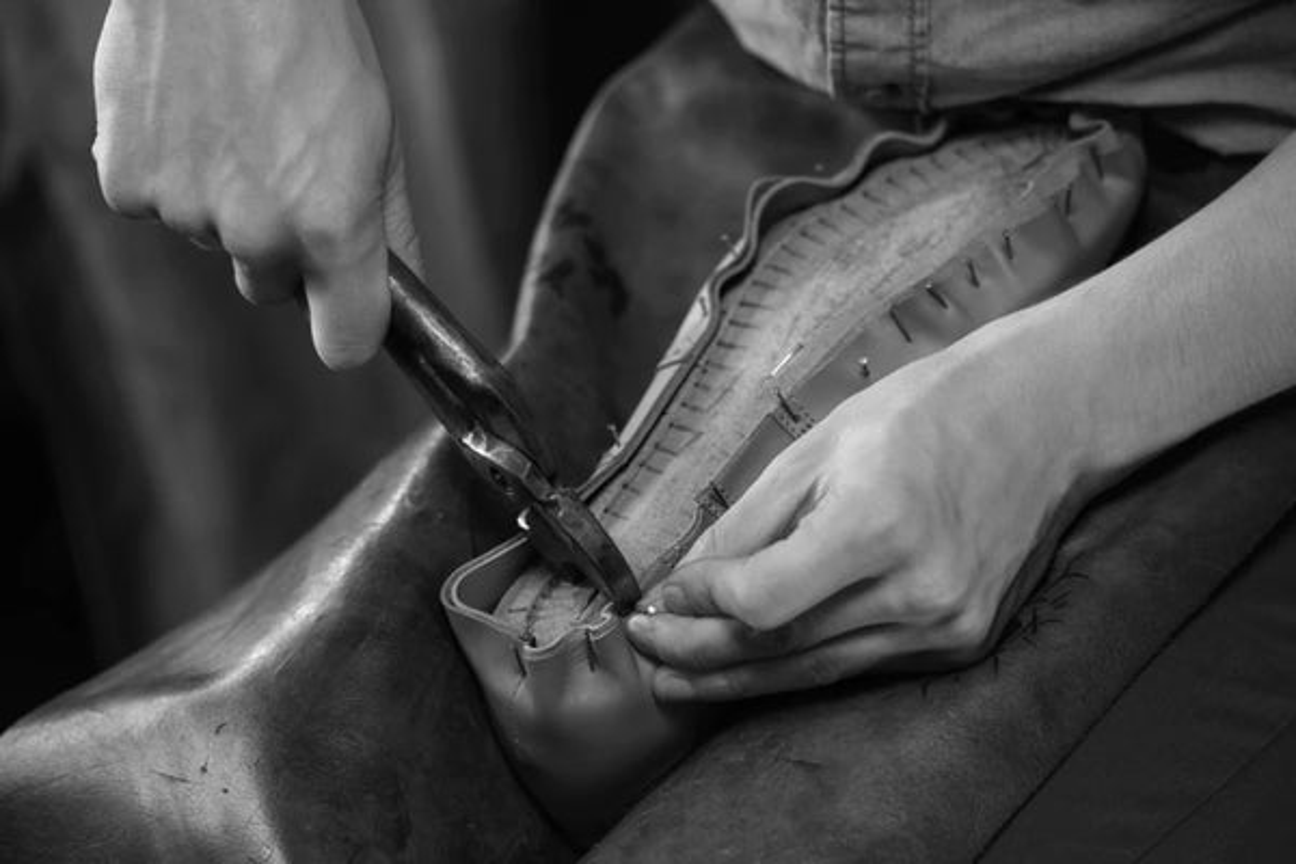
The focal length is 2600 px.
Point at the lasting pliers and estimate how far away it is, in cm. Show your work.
Pixel: (497, 435)
Endpoints: (389, 253), (623, 612)
Apparent size = √((623 - 389)² + (612 - 253)²) = 429 px
Physical size ≈ 13.3 cm
Depth = focal length × physical size / apparent size = 2600 × 13.3 / 429 = 80.6 cm
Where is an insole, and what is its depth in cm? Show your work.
Pixel: (780, 327)
Endpoints: (513, 625), (1035, 128)
Apparent size = √((1035 - 513)² + (625 - 128)²) = 721 px
Physical size ≈ 24.4 cm
Depth = focal length × physical size / apparent size = 2600 × 24.4 / 721 = 88.0 cm
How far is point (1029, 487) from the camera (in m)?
0.786
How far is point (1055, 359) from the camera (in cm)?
79.2
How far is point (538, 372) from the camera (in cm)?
90.6
